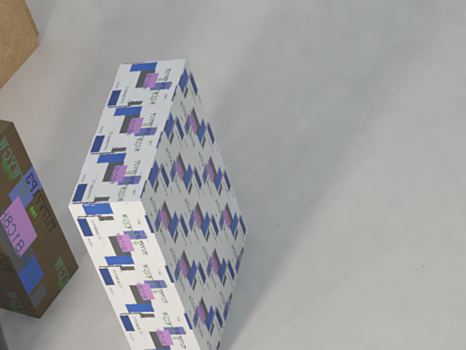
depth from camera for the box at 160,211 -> 1.26 m.
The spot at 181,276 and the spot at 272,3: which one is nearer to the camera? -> The spot at 181,276.
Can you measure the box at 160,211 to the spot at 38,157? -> 0.42 m.
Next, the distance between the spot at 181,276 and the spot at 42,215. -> 0.20 m.
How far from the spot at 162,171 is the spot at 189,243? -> 0.08 m.
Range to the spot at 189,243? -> 1.32 m.
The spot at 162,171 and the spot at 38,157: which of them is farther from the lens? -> The spot at 38,157.
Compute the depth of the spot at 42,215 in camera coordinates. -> 1.44 m.
